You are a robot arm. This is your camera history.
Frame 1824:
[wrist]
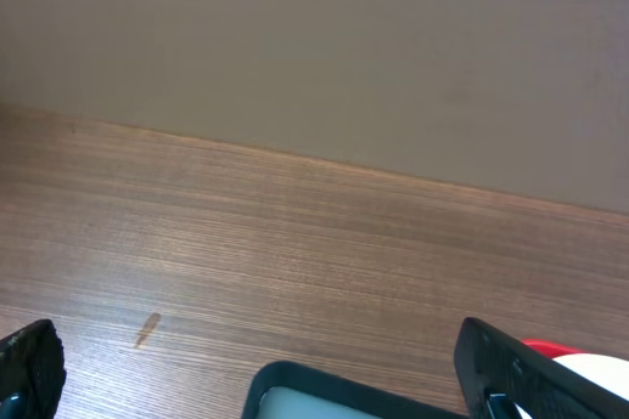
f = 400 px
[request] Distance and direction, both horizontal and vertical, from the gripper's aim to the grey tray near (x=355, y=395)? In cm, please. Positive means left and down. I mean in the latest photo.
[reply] [-7.3, 18.9]
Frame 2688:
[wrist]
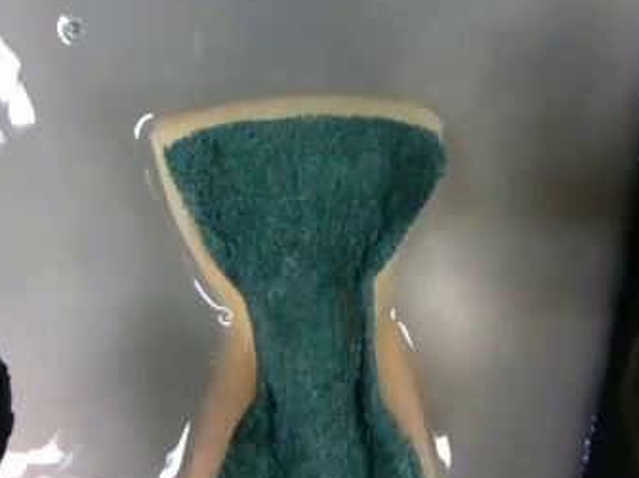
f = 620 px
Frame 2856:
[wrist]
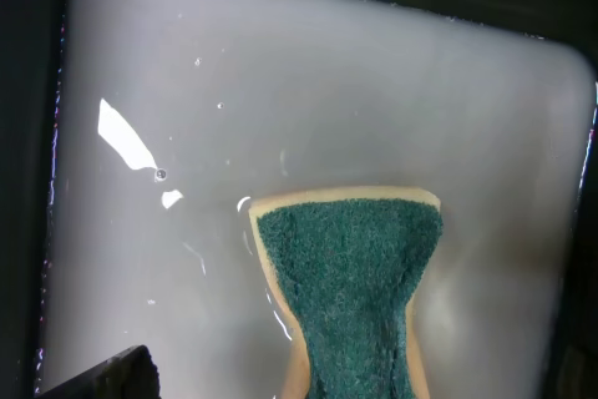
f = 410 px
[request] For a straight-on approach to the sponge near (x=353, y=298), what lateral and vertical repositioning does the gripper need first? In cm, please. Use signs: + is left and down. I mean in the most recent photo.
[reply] [0.1, -0.4]
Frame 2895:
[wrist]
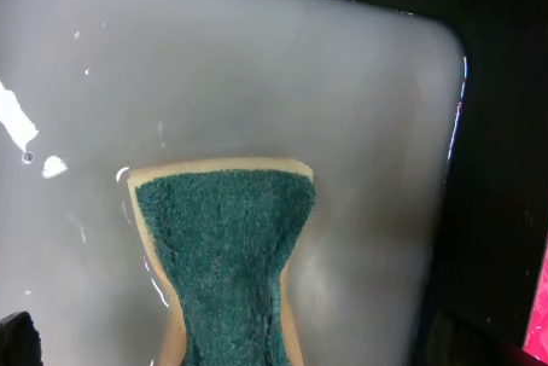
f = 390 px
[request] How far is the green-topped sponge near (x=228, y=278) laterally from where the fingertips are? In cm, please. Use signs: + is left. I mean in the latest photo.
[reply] 0.1
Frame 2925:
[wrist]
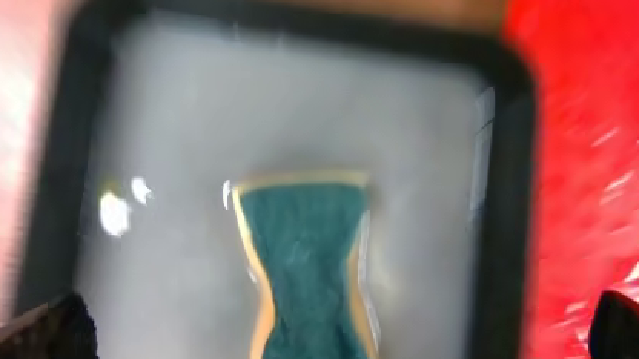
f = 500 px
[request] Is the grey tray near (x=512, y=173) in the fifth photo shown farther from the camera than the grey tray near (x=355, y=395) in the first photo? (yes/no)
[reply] No
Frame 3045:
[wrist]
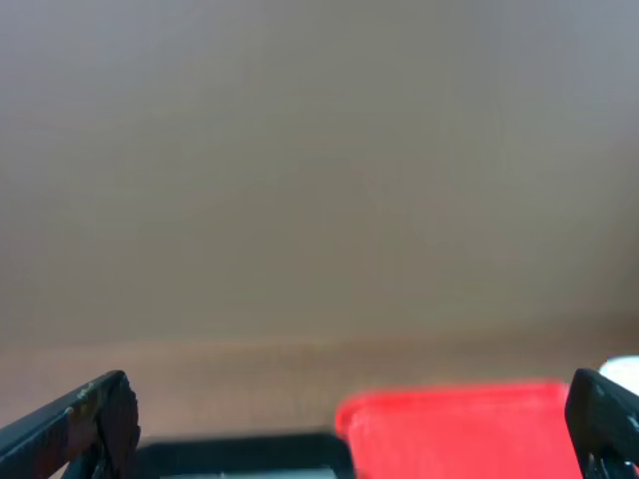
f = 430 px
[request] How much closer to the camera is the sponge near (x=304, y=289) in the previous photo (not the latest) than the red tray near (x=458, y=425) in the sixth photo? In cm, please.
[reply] 27.0
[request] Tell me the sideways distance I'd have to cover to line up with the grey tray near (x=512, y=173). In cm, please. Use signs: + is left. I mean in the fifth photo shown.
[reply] -7.2
